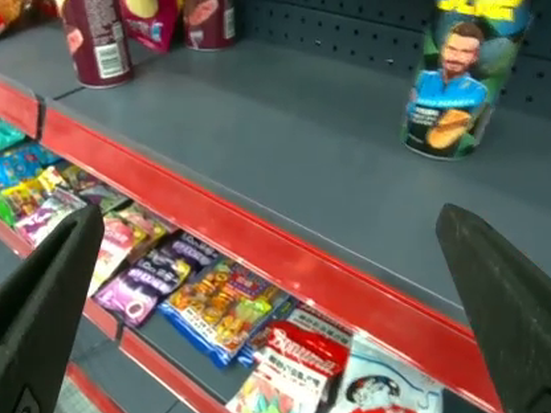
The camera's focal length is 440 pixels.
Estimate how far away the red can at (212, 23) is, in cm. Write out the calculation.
Physical span ≈ 6.1 cm
Opposite edges: (184, 23), (233, 23)
Span in pixels = 233 - 184 = 49 px
Distance from the camera = focal length · physical span / span in pixels = 440 · 6.1 / 49 = 54.8 cm
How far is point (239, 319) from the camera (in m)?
0.72
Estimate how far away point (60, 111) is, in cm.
44.9
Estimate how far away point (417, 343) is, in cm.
26.9
